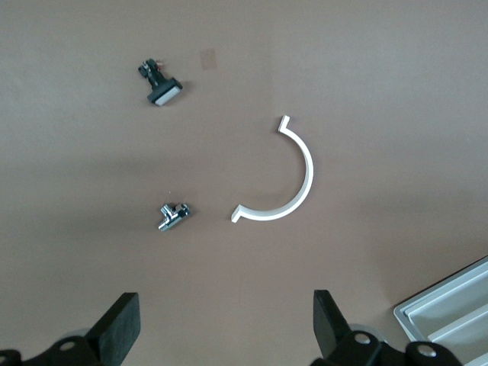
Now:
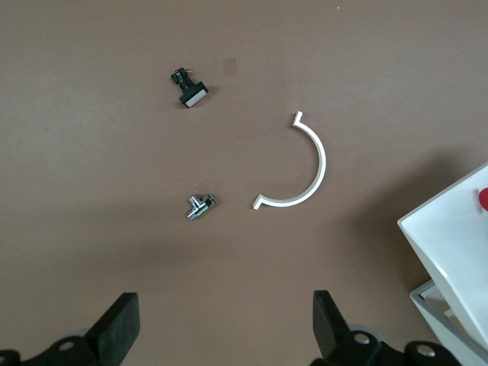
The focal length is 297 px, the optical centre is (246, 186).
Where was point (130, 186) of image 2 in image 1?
[93, 192]
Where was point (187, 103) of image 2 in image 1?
[158, 102]
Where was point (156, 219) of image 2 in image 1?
[124, 228]
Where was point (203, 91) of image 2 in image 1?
[175, 89]
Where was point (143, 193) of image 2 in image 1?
[109, 200]
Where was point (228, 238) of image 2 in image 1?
[203, 250]
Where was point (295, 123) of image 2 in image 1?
[281, 129]
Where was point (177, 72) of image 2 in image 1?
[145, 65]
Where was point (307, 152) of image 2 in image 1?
[293, 161]
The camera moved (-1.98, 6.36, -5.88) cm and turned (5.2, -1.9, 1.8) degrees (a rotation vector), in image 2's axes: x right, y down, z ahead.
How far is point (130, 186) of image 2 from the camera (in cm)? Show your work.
Match in image 1: (93, 192)
Lens distortion: small
With the camera's turn undone = (93, 192) rotated by (-5.2, 1.9, -1.8) degrees = (105, 223)
Shift in y = 223 - 186 = 37 px
Pixels from centre = 223 - 186 = 37 px
Depth = (focal length × move down - pixels from centre × move ahead) / shift = (297 × 6.36 - 37 × (-5.88)) / 37 = (1888.92 - (-217.56)) / 37 = 2106.48 / 37 = 56.9 cm
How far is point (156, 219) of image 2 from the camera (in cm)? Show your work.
Match in image 1: (124, 228)
Lens distortion: small
With the camera's turn undone = (124, 228) rotated by (-5.2, 1.9, -1.8) degrees = (135, 259)
Shift in y = 259 - 219 = 40 px
Pixels from centre = 259 - 186 = 73 px
Depth = (focal length × move down - pixels from centre × move ahead) / shift = (297 × 6.36 - 73 × (-5.88)) / 40 = (1888.92 - (-429.24)) / 40 = 2318.16 / 40 = 58.0 cm
